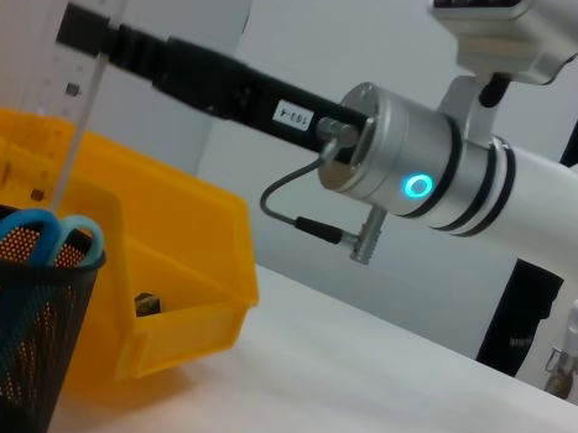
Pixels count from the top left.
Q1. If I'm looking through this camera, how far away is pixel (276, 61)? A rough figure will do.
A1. Around 88 cm

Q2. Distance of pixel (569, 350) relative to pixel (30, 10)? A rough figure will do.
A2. Around 213 cm

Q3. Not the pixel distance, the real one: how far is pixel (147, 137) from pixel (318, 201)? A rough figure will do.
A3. Around 22 cm

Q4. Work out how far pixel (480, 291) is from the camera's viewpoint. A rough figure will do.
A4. Around 88 cm

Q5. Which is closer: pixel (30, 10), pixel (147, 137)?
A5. Pixel (30, 10)

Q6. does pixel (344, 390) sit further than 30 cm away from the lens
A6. Yes

